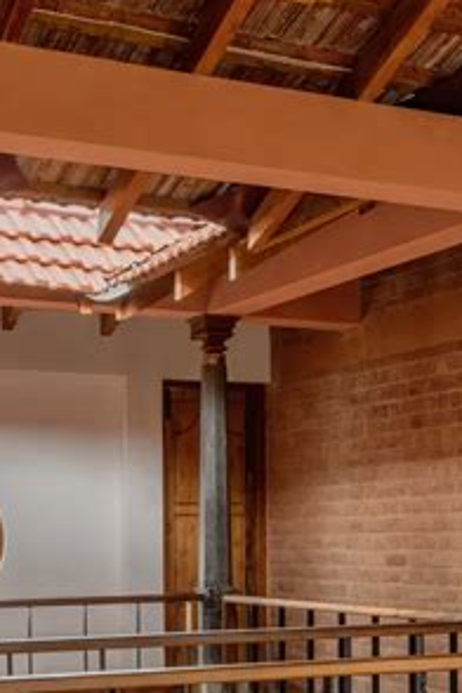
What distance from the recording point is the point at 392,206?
7095 millimetres

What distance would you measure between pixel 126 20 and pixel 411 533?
5138 millimetres

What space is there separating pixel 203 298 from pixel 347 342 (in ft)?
5.93

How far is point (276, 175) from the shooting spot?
5581 millimetres

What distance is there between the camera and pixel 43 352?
1087 centimetres

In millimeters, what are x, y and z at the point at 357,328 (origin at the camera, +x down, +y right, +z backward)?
(-133, 966, -10316)

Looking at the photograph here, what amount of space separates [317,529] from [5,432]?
2605 millimetres

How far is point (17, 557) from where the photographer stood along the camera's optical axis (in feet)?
34.9

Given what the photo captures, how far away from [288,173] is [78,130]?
0.90 meters

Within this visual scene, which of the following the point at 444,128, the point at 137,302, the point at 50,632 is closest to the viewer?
the point at 444,128

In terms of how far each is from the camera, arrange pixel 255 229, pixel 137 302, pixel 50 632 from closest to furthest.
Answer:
pixel 255 229, pixel 137 302, pixel 50 632

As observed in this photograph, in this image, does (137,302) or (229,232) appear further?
(137,302)

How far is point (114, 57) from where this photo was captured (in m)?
5.72

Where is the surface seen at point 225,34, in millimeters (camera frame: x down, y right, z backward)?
(-1211, -21, -5322)

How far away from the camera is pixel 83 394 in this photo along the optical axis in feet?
36.2

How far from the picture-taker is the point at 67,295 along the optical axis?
8.93 metres

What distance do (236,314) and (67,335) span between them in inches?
92.5

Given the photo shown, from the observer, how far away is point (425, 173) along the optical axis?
5824mm

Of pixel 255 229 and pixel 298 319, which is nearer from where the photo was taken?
pixel 255 229

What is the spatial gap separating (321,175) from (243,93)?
1.52 ft

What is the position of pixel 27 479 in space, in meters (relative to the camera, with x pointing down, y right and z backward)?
(1.06, -1.62, -10.77)

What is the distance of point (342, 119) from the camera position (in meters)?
5.68

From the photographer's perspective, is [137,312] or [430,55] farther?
[137,312]
